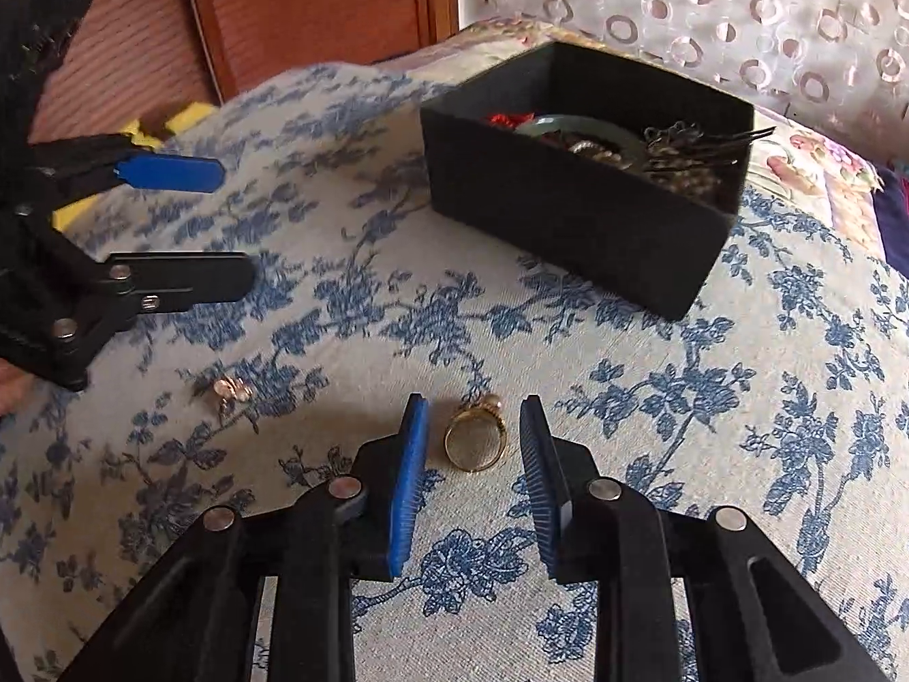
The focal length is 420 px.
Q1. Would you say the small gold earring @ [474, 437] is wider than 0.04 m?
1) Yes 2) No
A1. 2) No

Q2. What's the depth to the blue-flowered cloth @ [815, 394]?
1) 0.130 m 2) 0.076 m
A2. 1) 0.130 m

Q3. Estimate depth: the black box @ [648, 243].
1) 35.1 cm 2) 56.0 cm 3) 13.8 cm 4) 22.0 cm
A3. 3) 13.8 cm

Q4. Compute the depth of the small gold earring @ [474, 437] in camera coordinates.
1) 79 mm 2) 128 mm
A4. 2) 128 mm

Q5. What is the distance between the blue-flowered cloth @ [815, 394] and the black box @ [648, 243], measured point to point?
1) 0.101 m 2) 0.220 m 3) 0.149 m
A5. 1) 0.101 m

